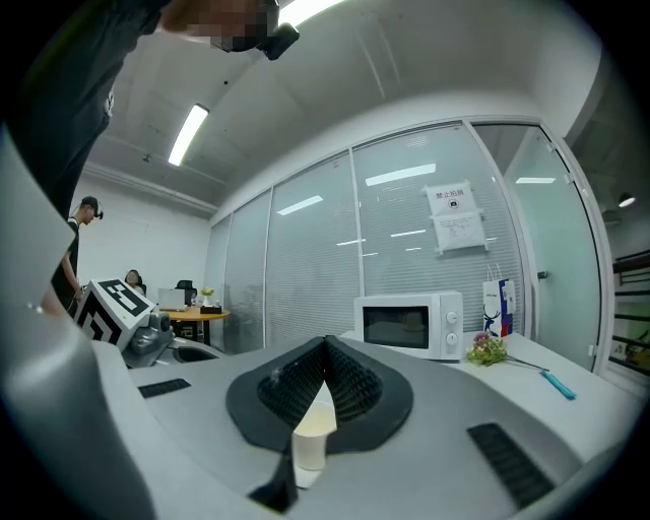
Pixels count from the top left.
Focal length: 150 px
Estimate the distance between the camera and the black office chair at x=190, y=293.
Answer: ~2.116 m
